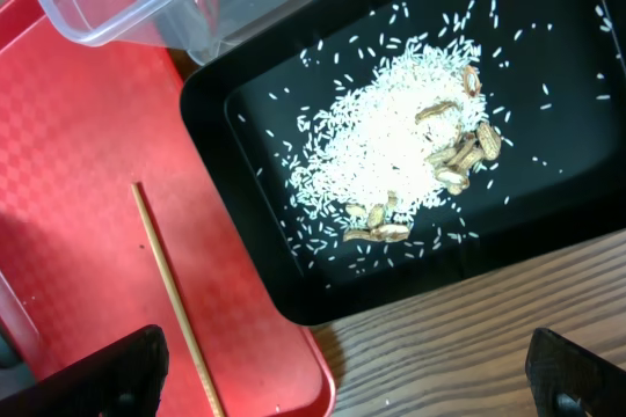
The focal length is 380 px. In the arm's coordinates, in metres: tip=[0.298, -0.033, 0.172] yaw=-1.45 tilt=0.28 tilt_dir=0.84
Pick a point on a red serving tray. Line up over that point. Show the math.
Red serving tray: at (84, 133)
Going straight down, the gripper lands at: (394, 202)
Error right in the picture: about -0.257 m
Error up in the picture: about 0.046 m
Picture right, in the arm's axes = (cos(yaw), sin(yaw)) = (cos(-1.45), sin(-1.45)) = (0.121, -0.993)
Picture up, in the arm's axes = (-sin(yaw), cos(yaw)) = (0.993, 0.121)
Move = error right * picture right + error up * picture up = -0.257 * (0.121, -0.993) + 0.046 * (0.993, 0.121) = (0.015, 0.261) m
Goal = tip + move = (0.298, -0.033) + (0.015, 0.261) = (0.313, 0.228) m
Distance to move = sqrt(0.015^2 + 0.261^2) = 0.261 m
Lined up already (within 0.02 m)? 0.261 >= 0.02, so no
